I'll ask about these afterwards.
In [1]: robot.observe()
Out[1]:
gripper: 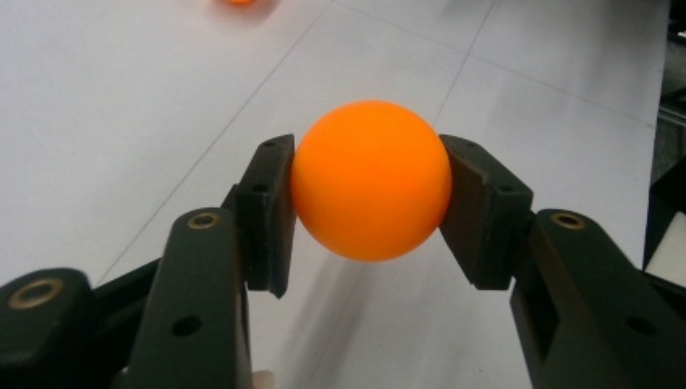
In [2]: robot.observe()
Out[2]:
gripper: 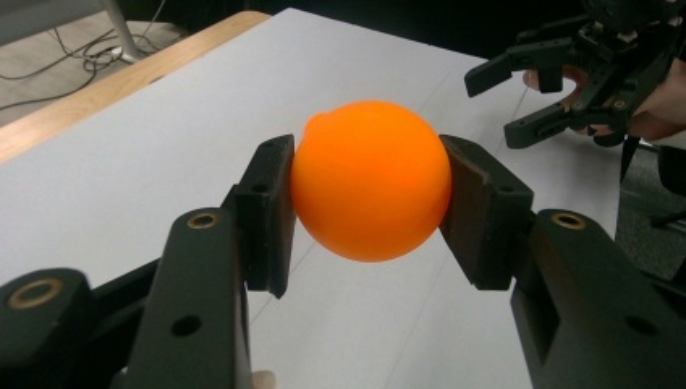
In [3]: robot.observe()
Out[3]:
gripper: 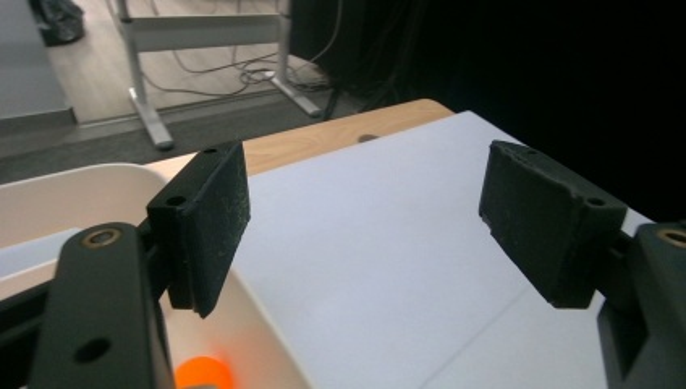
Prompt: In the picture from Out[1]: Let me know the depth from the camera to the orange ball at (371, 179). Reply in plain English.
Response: 6.7cm, roughly.

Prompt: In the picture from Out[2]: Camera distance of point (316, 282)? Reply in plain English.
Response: The camera is 25.0cm from point (316, 282).

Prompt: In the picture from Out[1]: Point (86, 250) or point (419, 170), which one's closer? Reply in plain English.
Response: Point (419, 170), I think.

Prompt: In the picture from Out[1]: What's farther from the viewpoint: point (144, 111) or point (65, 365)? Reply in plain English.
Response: Point (144, 111) is farther.

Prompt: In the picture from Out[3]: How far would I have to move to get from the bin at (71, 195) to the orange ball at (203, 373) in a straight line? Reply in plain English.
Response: Best guess: 14.1cm.

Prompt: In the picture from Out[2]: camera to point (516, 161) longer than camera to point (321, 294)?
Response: Yes.

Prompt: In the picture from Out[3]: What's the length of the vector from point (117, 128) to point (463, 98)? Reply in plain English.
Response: Looks like 154.4cm.

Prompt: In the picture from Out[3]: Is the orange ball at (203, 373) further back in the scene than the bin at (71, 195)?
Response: Yes.

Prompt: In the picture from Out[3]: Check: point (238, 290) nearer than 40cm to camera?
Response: Yes.

